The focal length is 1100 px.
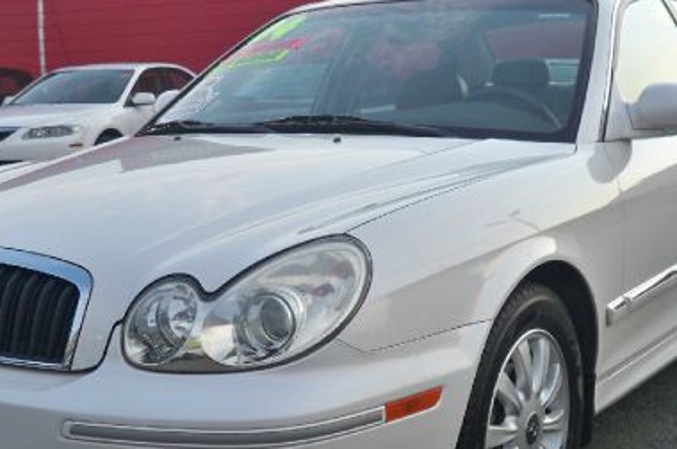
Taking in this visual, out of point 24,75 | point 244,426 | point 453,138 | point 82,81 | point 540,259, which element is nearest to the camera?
point 244,426

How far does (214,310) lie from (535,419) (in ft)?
3.33

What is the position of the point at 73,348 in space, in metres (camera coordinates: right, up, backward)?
(-0.57, -0.26, -2.33)

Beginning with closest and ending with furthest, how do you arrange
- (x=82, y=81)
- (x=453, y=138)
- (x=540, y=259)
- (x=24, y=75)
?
(x=540, y=259) → (x=453, y=138) → (x=82, y=81) → (x=24, y=75)

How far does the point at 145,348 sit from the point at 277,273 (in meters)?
0.32

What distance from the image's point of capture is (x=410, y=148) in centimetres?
317

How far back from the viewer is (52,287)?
2.41 metres

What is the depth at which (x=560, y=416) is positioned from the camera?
2.99 metres

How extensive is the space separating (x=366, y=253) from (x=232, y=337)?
0.35 metres

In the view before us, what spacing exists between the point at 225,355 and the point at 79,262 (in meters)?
0.42

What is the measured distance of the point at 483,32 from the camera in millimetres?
3714

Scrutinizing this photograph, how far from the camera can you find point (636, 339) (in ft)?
11.3

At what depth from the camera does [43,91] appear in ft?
38.3

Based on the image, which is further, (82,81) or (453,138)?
(82,81)

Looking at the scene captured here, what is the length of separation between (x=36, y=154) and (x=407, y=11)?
722cm

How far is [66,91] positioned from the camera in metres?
11.5

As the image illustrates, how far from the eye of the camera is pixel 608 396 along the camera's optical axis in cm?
332

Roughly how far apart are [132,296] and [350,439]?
0.55m

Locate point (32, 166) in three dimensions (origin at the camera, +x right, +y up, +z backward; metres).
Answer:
(-1.00, 0.19, -3.56)

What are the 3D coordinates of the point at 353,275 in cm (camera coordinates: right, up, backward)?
(3, -11, -236)

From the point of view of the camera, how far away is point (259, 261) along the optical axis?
2332mm

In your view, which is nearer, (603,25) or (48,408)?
(48,408)
